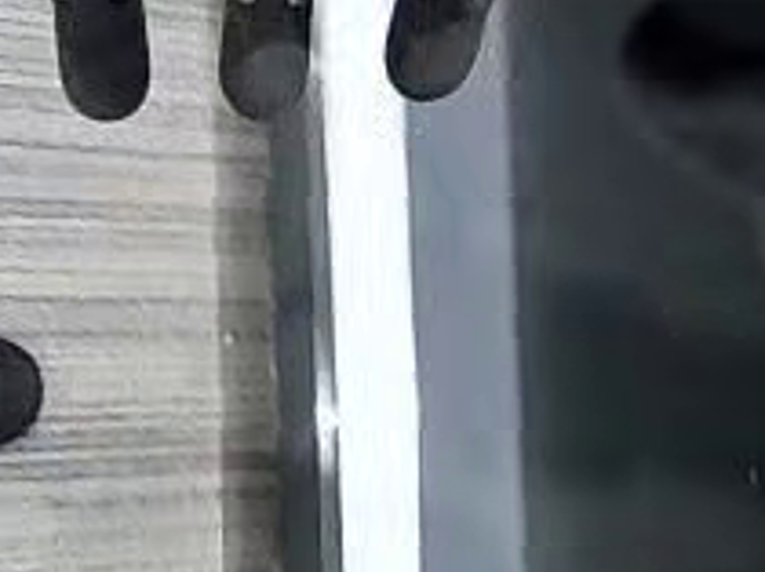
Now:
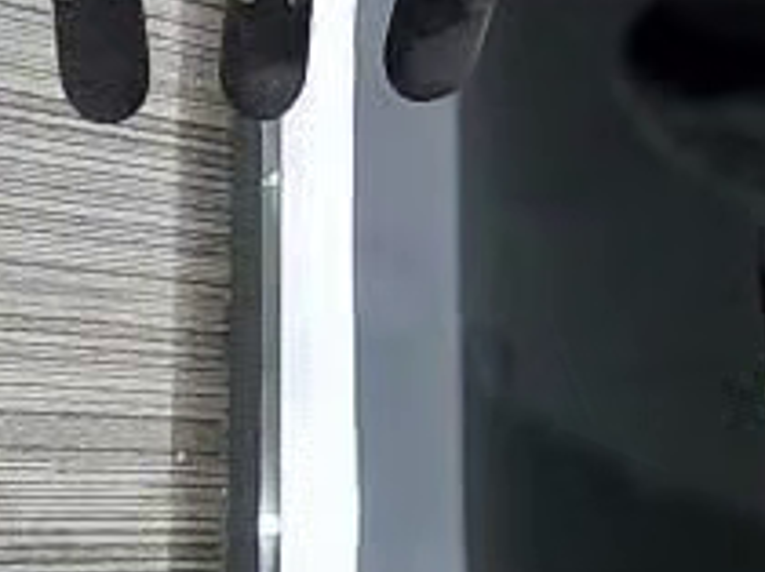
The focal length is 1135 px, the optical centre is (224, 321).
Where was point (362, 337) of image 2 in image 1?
[413, 201]
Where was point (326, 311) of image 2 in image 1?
[376, 177]
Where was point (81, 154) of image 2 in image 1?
hidden
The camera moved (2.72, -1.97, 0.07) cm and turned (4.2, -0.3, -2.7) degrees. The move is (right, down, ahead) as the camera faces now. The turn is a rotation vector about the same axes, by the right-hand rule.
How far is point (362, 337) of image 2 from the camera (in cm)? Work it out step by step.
In image 1: (413, 201)
Lens distortion: small
Without the rotation = (413, 201) rotated by (-4.2, 0.3, 2.7) degrees = (422, 294)
Shift in x = 422 - 362 = 60 px
Pixels from centre = 422 - 224 = 198 px
Depth = (focal length × move right - pixels from centre × move ahead) / shift = (1135 × 2.72 - 198 × 0.07) / 60 = (3087.2 - 13.86) / 60 = 3073.34 / 60 = 51.2 cm
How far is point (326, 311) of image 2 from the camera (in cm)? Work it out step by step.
In image 1: (376, 177)
Lens distortion: small
Without the rotation = (376, 177) rotated by (-4.2, 0.3, 2.7) degrees = (386, 268)
Shift in x = 386 - 326 = 60 px
Pixels from centre = 386 - 224 = 162 px
Depth = (focal length × move right - pixels from centre × move ahead) / shift = (1135 × 2.72 - 162 × 0.07) / 60 = (3087.2 - 11.34) / 60 = 3075.86 / 60 = 51.3 cm
